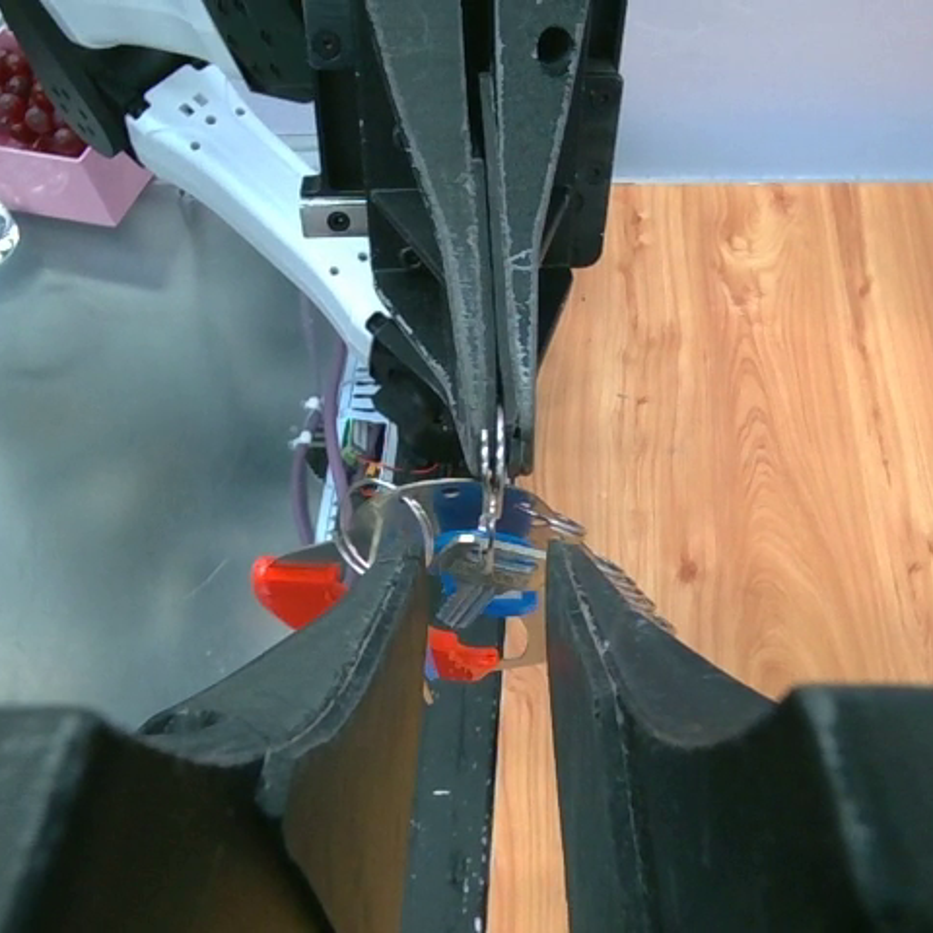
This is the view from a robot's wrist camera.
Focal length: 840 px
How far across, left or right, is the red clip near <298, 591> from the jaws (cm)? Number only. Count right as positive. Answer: -3.8
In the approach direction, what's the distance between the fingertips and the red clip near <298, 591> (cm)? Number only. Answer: 2.0
